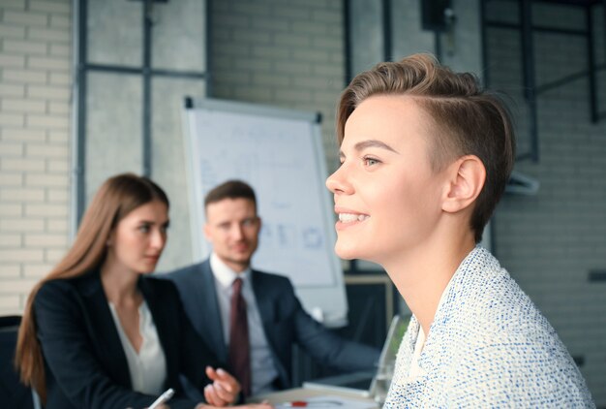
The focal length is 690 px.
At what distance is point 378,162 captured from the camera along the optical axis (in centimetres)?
105

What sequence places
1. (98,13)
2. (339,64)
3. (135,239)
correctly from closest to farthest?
1. (135,239)
2. (98,13)
3. (339,64)

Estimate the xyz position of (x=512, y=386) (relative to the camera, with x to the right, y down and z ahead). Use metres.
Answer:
(0.24, 0.21, 0.79)

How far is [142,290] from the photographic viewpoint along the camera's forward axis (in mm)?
2404

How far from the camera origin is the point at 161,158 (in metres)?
4.08

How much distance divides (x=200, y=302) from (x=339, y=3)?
2.96m

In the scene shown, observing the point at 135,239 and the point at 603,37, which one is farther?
the point at 603,37

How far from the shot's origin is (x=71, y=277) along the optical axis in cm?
215

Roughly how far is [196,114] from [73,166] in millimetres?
755

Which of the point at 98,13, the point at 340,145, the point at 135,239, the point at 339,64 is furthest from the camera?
the point at 339,64

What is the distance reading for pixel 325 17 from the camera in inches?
199

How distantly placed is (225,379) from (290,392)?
36 cm

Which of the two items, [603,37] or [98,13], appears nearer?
[98,13]

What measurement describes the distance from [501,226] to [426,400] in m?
4.95

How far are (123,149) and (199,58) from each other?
73cm

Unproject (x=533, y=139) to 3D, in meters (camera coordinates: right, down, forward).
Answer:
(1.50, -0.42, 4.46)

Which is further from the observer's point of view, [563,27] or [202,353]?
[563,27]

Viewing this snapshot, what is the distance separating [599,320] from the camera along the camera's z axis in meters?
5.94

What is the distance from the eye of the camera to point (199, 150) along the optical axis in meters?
3.87

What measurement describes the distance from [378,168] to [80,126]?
3.19m

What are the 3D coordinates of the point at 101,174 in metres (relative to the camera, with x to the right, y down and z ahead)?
(-1.15, -0.17, 3.91)

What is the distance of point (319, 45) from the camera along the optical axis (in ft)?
16.5

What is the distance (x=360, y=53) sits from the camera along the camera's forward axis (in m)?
5.04
